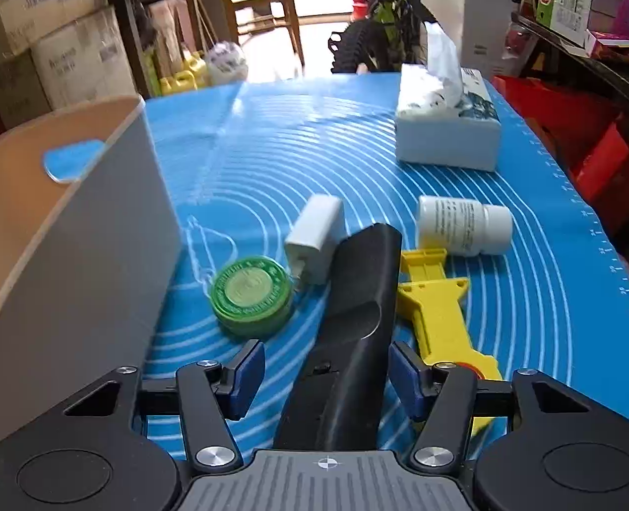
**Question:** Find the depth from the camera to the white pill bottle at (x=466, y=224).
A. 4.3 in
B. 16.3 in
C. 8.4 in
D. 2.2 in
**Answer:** C. 8.4 in

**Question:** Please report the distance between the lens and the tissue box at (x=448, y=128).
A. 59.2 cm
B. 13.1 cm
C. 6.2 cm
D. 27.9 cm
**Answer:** D. 27.9 cm

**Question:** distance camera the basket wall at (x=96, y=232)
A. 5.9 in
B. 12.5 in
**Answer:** A. 5.9 in

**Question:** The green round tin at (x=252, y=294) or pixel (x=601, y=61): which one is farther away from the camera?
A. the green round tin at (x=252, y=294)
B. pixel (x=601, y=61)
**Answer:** B. pixel (x=601, y=61)

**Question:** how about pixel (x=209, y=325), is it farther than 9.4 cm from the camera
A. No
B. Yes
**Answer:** B. Yes

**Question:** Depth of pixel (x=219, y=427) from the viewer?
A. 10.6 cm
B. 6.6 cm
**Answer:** B. 6.6 cm

